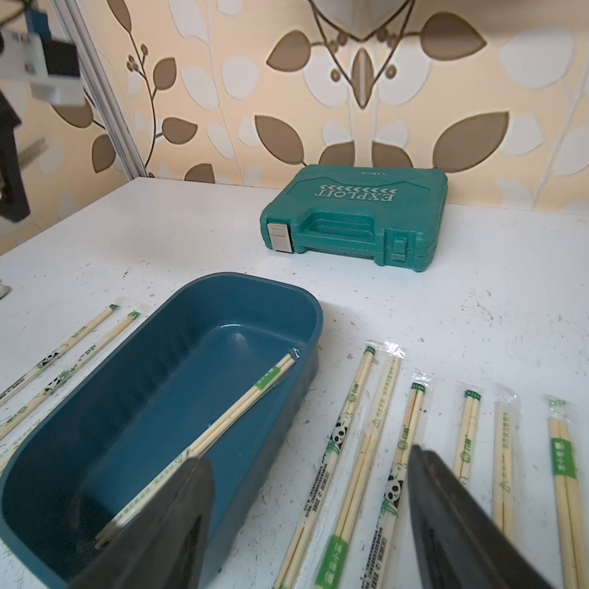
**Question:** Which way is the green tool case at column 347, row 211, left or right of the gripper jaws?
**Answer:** Right

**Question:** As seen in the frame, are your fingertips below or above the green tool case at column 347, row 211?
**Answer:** Below

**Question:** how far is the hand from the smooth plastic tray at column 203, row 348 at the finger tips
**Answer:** 11.7 inches

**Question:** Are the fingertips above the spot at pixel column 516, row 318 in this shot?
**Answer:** No

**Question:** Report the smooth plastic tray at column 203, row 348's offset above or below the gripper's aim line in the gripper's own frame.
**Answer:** Down: 5.2 inches

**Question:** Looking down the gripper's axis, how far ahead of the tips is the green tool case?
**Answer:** 15.2 inches

